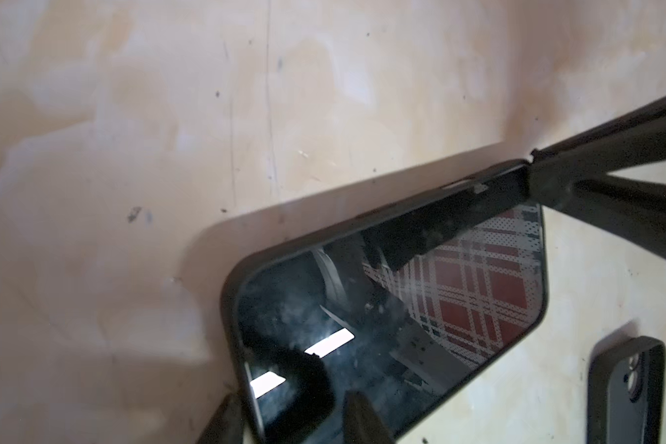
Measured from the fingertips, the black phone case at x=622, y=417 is 25.2 cm away.
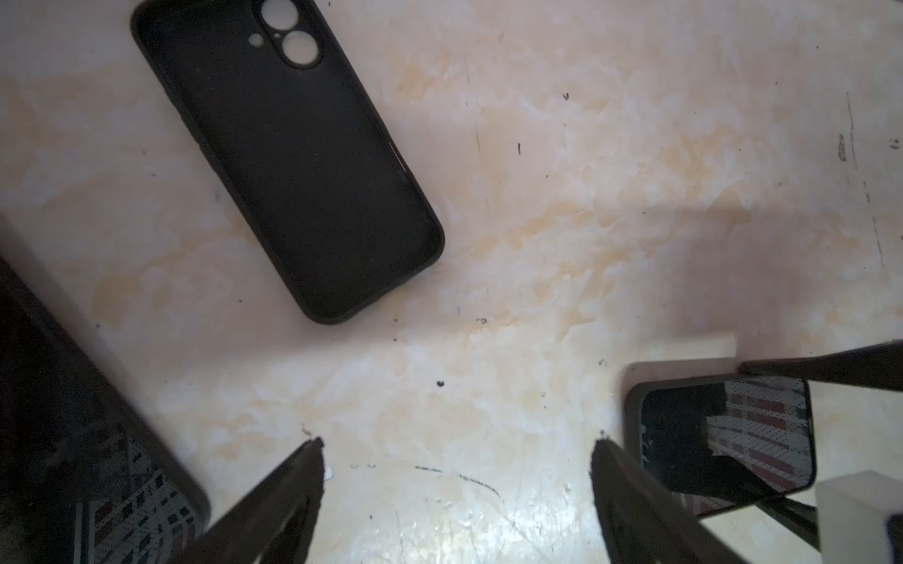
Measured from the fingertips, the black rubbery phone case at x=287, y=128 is 15.2 cm away.
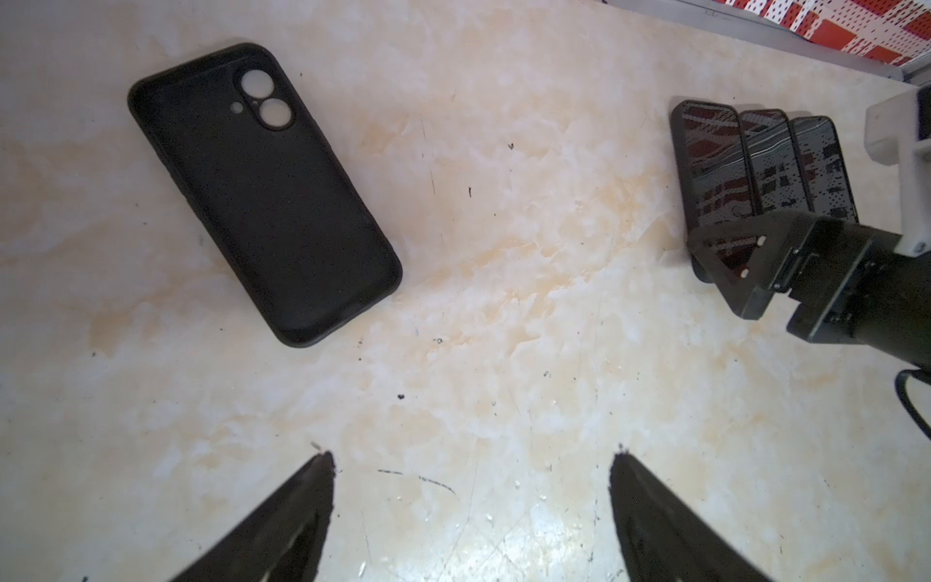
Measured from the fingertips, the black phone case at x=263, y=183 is 17.8 cm away.
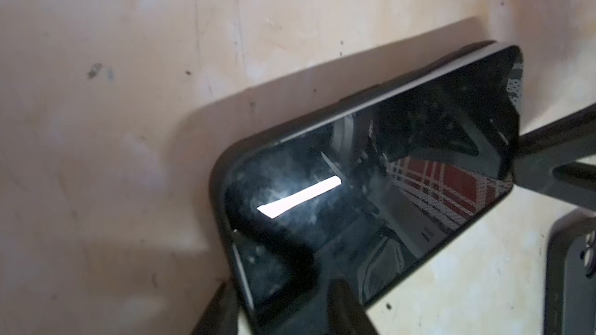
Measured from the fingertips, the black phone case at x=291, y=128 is 5.0 cm away.
